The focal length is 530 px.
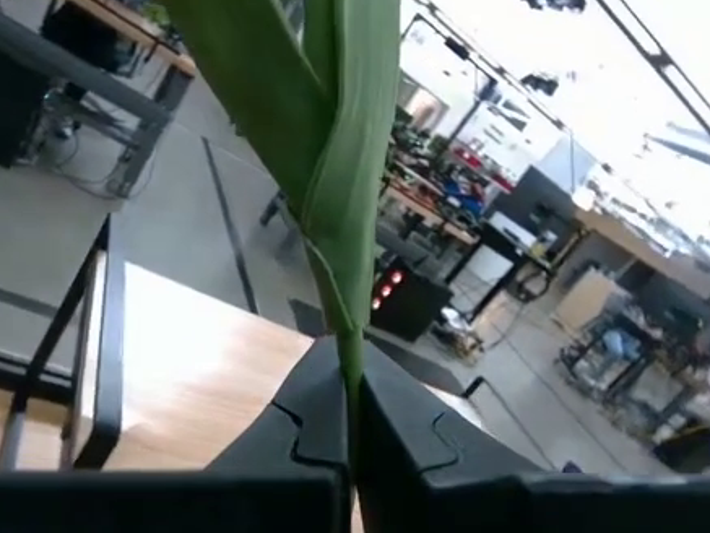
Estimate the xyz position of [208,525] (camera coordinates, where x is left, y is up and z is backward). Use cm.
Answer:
(1.0, -1.8, -3.5)

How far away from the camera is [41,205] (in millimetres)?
2275

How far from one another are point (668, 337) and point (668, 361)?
218 mm

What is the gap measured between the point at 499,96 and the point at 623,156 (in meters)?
1.11

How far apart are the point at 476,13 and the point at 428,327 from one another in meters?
2.33

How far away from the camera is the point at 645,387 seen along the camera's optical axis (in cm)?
488.3

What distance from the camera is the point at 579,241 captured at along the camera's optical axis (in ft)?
15.56

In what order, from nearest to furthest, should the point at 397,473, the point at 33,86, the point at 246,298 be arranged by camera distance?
the point at 397,473 → the point at 33,86 → the point at 246,298

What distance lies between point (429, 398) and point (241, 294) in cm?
286.7

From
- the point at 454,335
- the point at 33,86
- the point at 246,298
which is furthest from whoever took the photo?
the point at 454,335

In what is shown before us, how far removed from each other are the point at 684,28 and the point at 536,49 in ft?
2.98

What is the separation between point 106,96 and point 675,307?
4.69m

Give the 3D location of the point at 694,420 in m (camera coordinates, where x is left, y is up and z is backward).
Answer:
(-2.925, -1.336, -4.818)

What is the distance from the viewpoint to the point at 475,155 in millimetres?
4369

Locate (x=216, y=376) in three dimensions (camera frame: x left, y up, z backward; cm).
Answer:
(8.8, -7.0, -32.7)

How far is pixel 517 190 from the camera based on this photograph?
4203 millimetres

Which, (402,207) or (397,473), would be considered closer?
(397,473)

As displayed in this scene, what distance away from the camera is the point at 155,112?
276.8 cm

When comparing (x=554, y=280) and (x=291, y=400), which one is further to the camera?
(x=554, y=280)

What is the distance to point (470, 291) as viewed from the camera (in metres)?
4.59

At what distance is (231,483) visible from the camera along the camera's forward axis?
3.4cm

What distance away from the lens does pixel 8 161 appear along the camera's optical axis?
7.543 ft
